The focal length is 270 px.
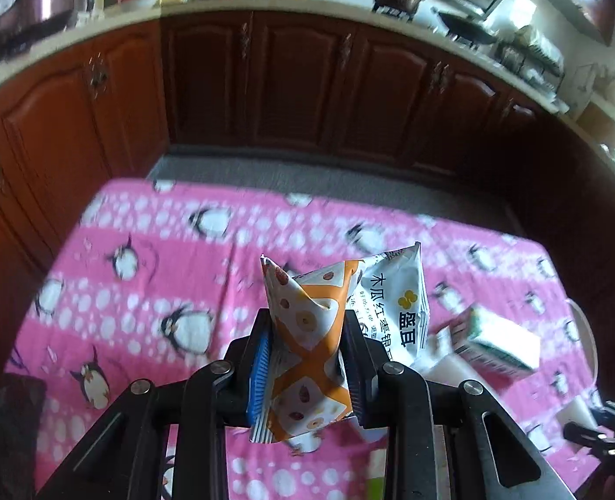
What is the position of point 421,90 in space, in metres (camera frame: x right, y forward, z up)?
(0.502, 0.960, 0.706)

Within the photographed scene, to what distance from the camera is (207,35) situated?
30.13 inches

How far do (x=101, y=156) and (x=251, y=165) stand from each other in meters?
0.726

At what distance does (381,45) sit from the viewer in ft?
2.683

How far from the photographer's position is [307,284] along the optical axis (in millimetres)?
112

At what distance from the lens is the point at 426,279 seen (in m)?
0.307

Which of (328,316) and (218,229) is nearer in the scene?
(328,316)

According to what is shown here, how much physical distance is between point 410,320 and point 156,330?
8.59 inches

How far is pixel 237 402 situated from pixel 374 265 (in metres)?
0.107

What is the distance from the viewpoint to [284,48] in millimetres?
843

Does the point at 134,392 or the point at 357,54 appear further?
the point at 357,54

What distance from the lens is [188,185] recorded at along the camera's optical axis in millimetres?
344

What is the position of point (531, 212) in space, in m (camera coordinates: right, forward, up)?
(1.324, 1.173, 0.229)

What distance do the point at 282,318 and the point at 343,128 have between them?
3.978 ft

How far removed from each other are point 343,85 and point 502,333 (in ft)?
3.557

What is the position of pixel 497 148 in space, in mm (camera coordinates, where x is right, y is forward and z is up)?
(1056, 1143, 567)

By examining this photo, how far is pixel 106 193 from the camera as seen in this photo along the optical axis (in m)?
0.307

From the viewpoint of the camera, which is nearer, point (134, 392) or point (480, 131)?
point (134, 392)

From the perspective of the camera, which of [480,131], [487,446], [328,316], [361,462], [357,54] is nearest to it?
[487,446]

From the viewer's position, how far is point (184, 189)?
33.8cm

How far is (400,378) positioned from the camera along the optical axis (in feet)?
0.236

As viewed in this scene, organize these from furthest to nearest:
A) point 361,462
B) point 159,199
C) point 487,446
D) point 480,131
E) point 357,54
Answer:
point 480,131, point 357,54, point 159,199, point 361,462, point 487,446

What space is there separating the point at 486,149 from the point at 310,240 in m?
1.398
